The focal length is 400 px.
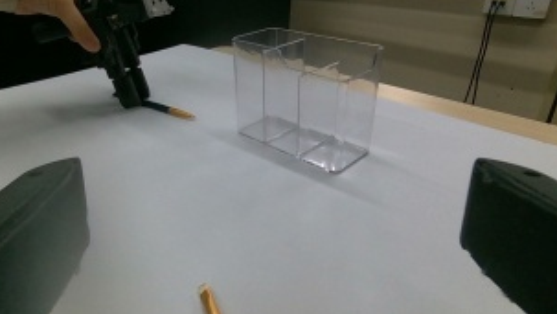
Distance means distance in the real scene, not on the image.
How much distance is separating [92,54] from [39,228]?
419mm

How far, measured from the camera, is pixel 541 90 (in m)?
1.398

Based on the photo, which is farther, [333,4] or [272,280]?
[333,4]

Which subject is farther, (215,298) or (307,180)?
(307,180)

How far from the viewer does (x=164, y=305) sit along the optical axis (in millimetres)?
229

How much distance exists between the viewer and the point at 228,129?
1.407 feet

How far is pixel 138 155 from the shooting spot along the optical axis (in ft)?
1.246

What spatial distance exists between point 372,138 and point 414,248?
0.517 ft

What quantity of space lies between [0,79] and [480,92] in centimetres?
149.1

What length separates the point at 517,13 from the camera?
4.329ft

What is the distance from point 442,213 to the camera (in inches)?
12.16

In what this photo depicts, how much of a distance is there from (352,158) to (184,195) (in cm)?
15.1

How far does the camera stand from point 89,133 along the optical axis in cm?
42.1

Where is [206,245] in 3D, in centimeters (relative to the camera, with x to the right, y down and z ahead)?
(-5.0, 6.1, 27.4)

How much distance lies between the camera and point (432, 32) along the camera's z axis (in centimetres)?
151.1

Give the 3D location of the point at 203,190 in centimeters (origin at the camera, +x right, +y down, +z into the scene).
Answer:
(-6.4, 2.8, 33.0)

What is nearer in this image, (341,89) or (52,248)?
(52,248)

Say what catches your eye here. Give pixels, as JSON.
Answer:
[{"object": "clear box", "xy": [307, 96]}]
